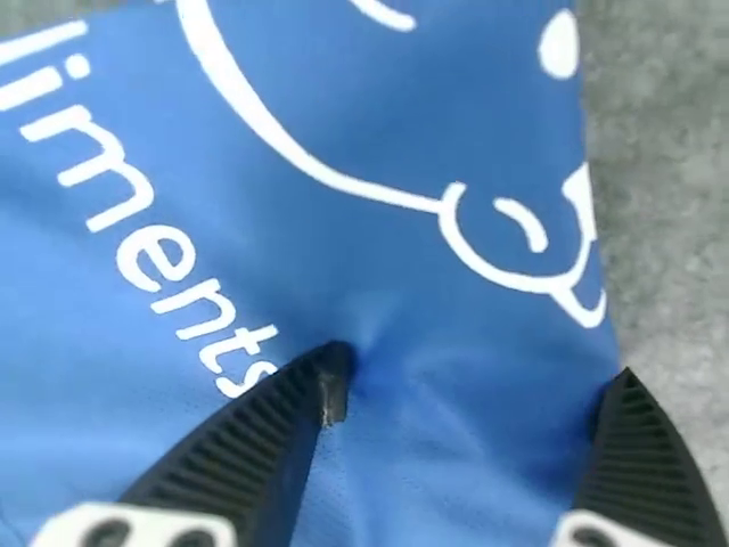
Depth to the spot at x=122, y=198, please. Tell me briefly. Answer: 4.1 inches from the camera.
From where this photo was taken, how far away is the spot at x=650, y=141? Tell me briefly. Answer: Roughly 3.9 inches.
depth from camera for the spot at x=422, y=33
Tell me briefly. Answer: Roughly 3.5 inches from the viewpoint.
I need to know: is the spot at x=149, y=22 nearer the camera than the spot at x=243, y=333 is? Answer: Yes.
